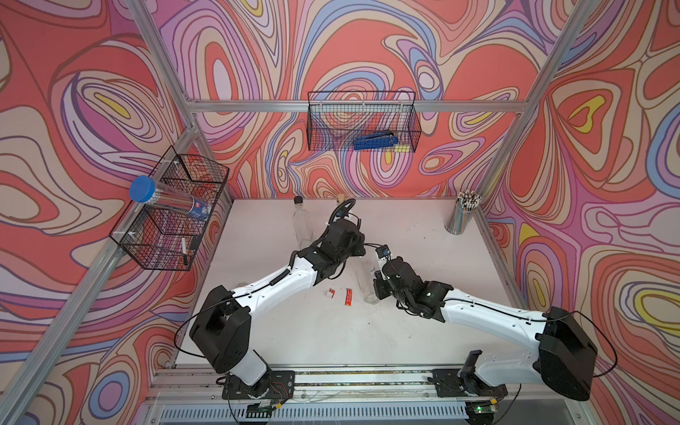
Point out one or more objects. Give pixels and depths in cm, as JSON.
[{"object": "metal cup with pencils", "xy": [466, 202], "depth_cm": 97.0}, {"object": "blue tool in basket", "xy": [378, 140], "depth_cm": 82.8}]
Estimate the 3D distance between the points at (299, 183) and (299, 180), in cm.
1.6
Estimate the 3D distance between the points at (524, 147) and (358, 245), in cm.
75.4
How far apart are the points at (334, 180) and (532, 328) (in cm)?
91.7
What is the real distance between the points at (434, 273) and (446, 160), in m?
0.490
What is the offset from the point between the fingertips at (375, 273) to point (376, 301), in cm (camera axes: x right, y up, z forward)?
0.8, -10.3, 4.5
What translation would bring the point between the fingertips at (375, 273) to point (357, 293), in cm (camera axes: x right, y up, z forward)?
-5.3, -8.8, 9.1
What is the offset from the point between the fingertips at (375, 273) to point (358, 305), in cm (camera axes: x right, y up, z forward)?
-5.1, -12.2, 6.6
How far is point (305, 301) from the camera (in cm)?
91.9
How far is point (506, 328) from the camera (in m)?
0.473
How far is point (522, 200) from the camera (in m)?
0.959
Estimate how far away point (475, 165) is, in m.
1.132
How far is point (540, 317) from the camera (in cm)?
45.8
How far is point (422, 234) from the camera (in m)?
1.106
